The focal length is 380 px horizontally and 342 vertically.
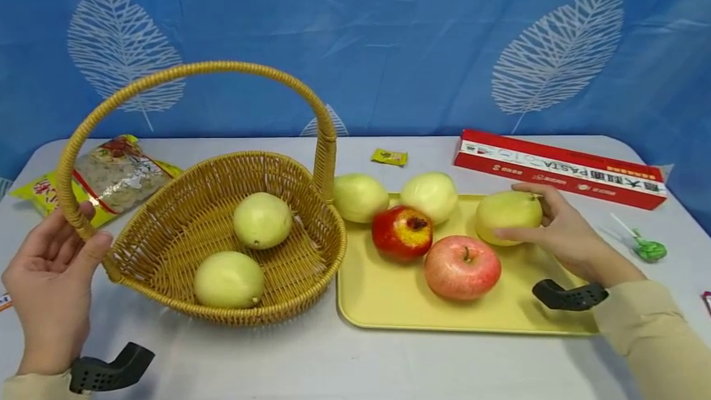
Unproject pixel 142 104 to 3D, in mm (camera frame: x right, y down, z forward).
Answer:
(-335, -169, 559)

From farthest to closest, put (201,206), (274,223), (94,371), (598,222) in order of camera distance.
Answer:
(598,222), (201,206), (274,223), (94,371)

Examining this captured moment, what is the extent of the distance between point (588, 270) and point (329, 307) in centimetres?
27.8

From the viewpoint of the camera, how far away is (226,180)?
1.719 feet

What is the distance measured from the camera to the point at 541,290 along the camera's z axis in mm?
455

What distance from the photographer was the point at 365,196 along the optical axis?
49.1 cm

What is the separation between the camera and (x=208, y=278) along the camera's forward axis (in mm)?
377

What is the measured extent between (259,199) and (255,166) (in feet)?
0.272

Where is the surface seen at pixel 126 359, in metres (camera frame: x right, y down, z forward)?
(-0.194, 0.151, 0.298)

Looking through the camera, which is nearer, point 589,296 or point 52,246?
point 52,246

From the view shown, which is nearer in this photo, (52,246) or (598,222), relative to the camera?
(52,246)

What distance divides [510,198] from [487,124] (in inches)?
10.00

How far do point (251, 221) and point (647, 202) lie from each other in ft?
1.821

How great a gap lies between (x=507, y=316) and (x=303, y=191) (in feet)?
0.960

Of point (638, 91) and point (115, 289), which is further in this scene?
point (638, 91)

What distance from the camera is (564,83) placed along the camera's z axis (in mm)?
648

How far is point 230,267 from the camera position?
1.273 feet

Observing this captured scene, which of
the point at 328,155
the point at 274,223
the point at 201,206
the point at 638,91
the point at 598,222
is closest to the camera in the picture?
the point at 328,155

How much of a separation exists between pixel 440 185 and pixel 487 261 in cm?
12.4

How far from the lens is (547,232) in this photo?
1.508 feet

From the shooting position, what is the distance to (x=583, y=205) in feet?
1.988

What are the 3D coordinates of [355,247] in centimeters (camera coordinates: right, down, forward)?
(-0.2, 7.0, 51.1)

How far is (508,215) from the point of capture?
0.486 metres
